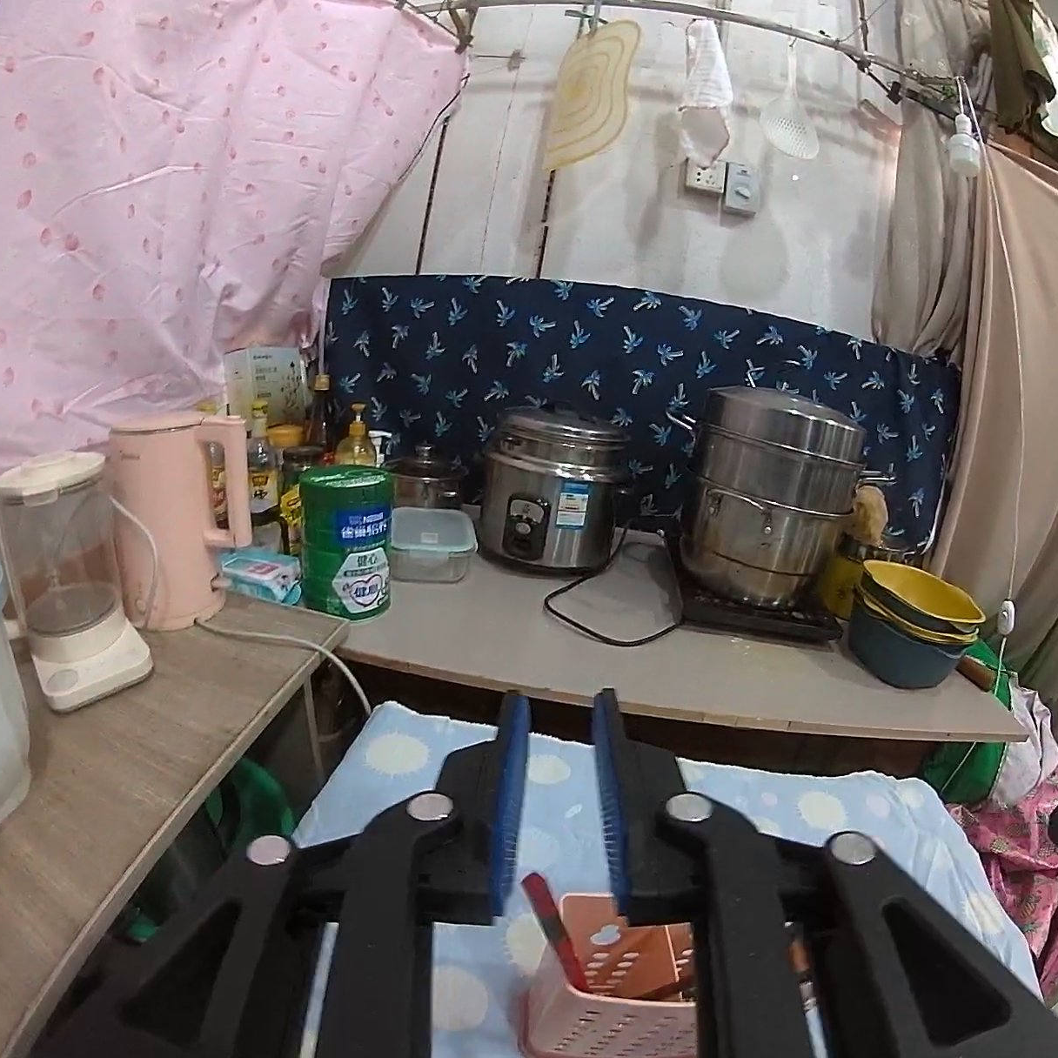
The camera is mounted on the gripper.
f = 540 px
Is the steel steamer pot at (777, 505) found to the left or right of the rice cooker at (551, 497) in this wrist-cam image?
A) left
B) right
B) right
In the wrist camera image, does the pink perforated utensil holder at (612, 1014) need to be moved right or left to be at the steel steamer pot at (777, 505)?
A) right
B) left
A) right
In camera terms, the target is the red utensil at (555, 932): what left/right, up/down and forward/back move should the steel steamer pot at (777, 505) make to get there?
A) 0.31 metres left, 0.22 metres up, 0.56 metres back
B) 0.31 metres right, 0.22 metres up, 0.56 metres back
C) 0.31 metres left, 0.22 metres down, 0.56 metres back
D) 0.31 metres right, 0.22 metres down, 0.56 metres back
C) 0.31 metres left, 0.22 metres down, 0.56 metres back
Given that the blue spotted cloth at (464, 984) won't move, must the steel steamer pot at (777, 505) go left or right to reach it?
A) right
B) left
B) left
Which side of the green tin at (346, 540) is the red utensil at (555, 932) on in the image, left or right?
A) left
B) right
B) right
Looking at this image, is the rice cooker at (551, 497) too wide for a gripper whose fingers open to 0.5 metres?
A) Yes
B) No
B) No
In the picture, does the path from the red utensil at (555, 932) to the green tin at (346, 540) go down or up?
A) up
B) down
A) up
